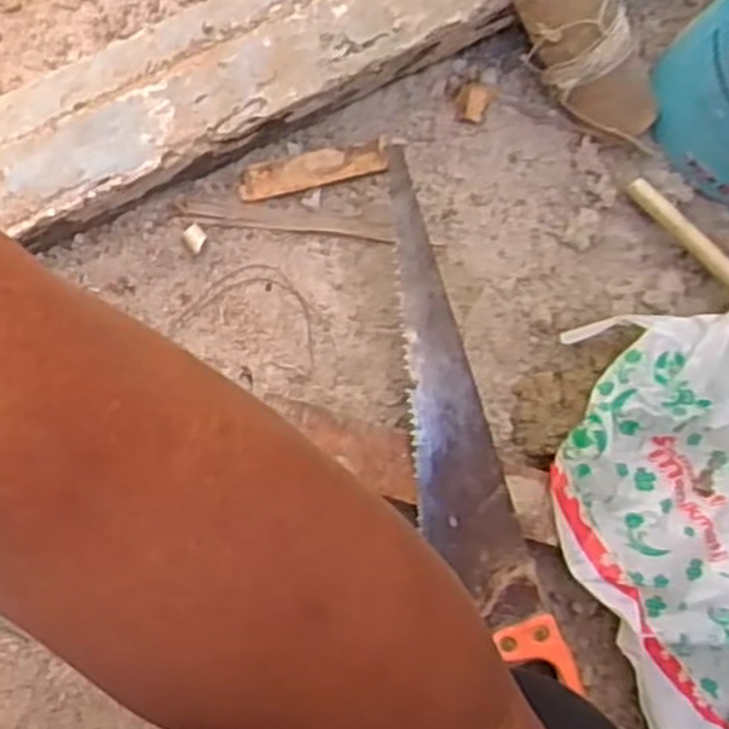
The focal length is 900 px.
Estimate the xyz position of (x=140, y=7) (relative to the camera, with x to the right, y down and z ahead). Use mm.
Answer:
(-194, -300, 767)

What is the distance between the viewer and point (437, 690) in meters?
0.207

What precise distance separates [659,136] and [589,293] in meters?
0.144

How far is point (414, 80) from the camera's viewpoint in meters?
0.768

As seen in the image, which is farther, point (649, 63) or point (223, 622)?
point (649, 63)

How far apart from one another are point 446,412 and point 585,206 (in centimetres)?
22.9

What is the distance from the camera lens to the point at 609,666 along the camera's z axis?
672 millimetres

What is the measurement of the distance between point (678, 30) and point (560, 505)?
0.444m

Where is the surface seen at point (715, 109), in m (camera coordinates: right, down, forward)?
(0.247, -0.184, 0.756)

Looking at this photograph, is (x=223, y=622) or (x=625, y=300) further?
(x=625, y=300)

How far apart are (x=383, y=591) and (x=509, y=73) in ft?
2.204

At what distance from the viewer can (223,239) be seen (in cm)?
70.5

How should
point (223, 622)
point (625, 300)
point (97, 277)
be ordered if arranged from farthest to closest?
1. point (625, 300)
2. point (97, 277)
3. point (223, 622)

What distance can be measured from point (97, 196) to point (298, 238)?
161mm

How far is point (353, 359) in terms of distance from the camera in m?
0.703

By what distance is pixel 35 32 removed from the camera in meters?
0.742

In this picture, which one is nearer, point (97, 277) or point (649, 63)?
point (97, 277)

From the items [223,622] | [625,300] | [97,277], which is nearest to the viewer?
[223,622]

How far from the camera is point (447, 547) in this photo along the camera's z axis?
2.141 feet

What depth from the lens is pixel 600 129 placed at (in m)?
0.805

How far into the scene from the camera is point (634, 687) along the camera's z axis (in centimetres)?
66.2

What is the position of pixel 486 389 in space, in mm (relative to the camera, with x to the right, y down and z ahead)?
(86, 22, 719)

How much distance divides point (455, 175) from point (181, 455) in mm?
632
